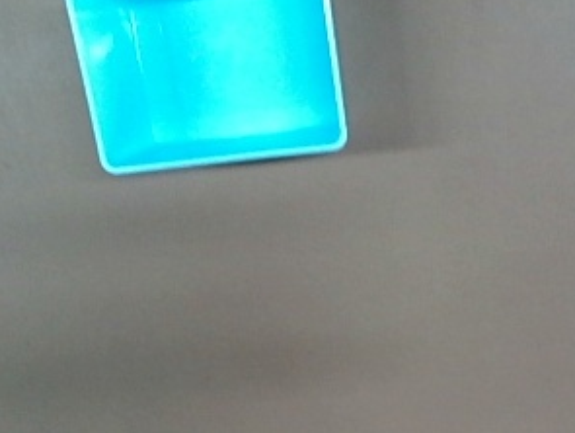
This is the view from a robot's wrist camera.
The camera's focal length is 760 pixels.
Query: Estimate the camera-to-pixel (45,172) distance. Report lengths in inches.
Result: 21.2
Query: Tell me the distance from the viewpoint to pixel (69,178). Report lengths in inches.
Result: 21.1
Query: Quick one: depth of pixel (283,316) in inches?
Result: 20.9
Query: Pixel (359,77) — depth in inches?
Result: 19.4
